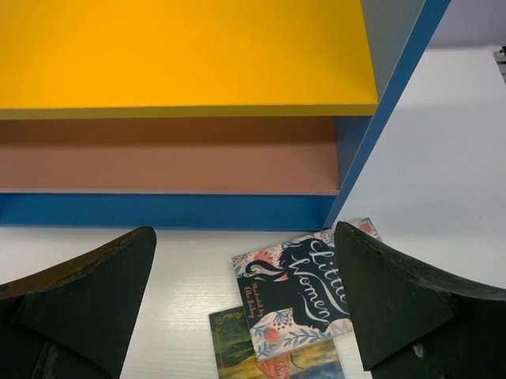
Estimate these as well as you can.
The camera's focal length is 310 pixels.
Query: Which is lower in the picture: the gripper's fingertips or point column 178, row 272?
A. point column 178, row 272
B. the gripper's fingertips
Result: A
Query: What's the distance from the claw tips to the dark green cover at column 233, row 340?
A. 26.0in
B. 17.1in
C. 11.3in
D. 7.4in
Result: C
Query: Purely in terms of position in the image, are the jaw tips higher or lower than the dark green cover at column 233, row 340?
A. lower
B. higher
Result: B
